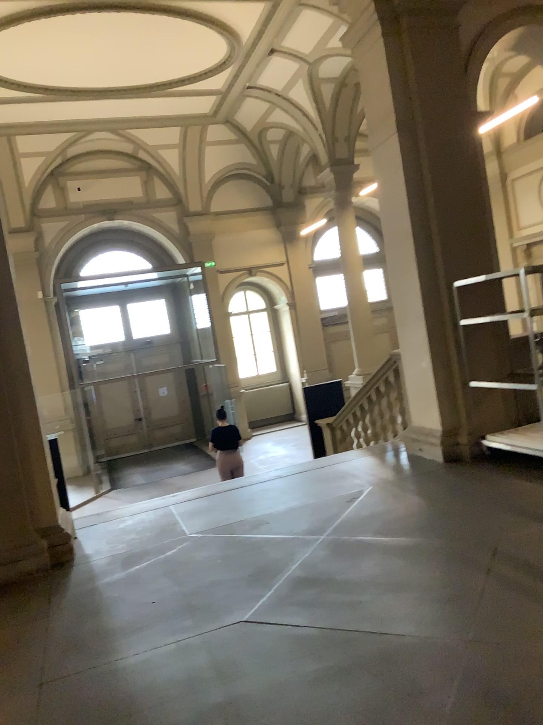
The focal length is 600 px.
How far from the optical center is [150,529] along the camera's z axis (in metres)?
4.97

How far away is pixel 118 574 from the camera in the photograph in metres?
4.08

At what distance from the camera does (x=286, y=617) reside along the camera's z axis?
3.11 meters

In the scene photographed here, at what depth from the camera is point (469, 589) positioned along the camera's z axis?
10.2ft

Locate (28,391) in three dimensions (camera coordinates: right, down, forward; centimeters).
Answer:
(-188, 23, 464)

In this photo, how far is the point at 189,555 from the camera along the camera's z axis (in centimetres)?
424

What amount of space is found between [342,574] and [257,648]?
832 mm

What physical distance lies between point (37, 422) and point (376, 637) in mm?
3130

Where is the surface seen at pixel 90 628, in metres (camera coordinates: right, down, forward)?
(-1.01, 1.49, 3.35)

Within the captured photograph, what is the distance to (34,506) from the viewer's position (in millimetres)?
4508

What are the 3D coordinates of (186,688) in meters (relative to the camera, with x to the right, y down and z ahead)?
(-0.38, 1.43, 2.63)

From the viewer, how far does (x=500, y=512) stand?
13.3 feet

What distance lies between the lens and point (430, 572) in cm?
337

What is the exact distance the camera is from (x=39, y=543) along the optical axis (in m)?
4.43
